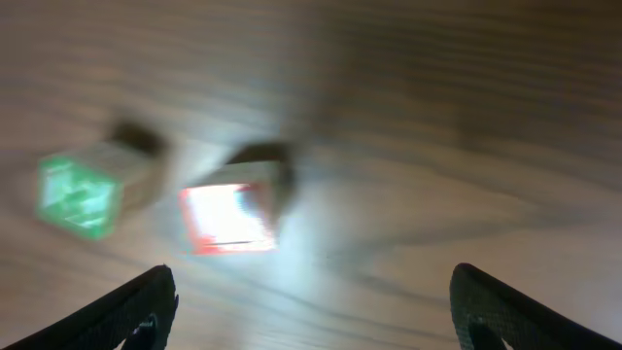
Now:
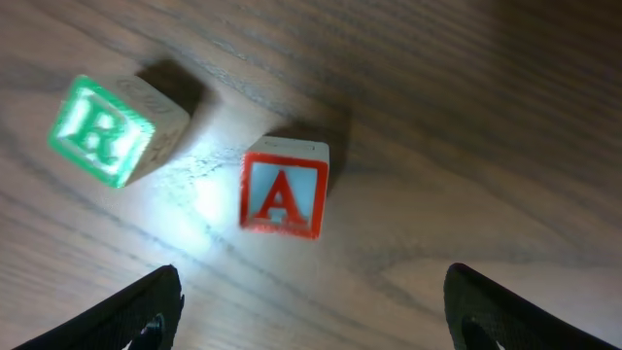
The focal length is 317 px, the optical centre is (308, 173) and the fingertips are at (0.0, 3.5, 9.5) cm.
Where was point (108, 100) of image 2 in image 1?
[73, 171]
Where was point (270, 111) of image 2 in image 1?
[224, 143]
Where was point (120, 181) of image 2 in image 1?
[96, 232]
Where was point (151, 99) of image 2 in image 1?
[115, 159]
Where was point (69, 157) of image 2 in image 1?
[57, 220]
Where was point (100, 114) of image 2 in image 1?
[72, 182]
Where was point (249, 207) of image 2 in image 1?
[197, 234]
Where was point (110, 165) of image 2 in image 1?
[88, 221]
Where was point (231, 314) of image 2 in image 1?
[222, 321]
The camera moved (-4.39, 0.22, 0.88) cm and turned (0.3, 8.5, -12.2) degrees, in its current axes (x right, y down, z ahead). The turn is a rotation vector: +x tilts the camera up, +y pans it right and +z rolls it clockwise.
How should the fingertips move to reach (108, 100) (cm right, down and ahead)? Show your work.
Same point in image 1: (73, 171)
Lens distortion: small
Corrected for the turn = (73, 171) rotated by (-0.3, -8.5, 12.2) degrees = (-2, 111)
Disparity in x = -2 - 108 = -110 px
Pixels from centre = -2 - 308 = -310 px
Depth = (focal length * move right - pixels from centre * move ahead) / disparity = (317 * (-4.39) - (-310) * 0.88) / (-110) = (-1391.63 - (-272.8)) / (-110) = -1118.83 / (-110) = 10.2 cm
Right of the camera = (x - centre x) * depth / focal length = (108 - 308) * 10.2 / 317 = -6.4 cm
Down from the camera = (y - centre y) * depth / focal length = (100 - 173) * 10.2 / 317 = -2.3 cm
From the fingertips = (right, down, depth) - fingertips = (-6.4, -2.3, 10.2) - (0.0, 3.5, 9.5) = (-6.4, -5.8, 0.7) cm
Between the fingers? no
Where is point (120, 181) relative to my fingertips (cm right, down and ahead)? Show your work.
Same point in image 1: (96, 232)
Lens distortion: small
Corrected for the turn = (96, 232) rotated by (-0.3, -8.5, 12.2) degrees = (11, 184)
Disparity in x = 11 - 120 = -109 px
Pixels from centre = 11 - 308 = -297 px
Depth = (focal length * move right - pixels from centre * move ahead) / disparity = (317 * (-4.39) - (-297) * 0.88) / (-109) = (-1391.63 - (-261.36)) / (-109) = -1130.27 / (-109) = 10.4 cm
Right of the camera = (x - centre x) * depth / focal length = (120 - 308) * 10.4 / 317 = -6.2 cm
Down from the camera = (y - centre y) * depth / focal length = (181 - 173) * 10.4 / 317 = 0.3 cm
From the fingertips = (right, down, depth) - fingertips = (-6.2, 0.3, 10.4) - (0.0, 3.5, 9.5) = (-6.2, -3.2, 0.9) cm
Between the fingers? no
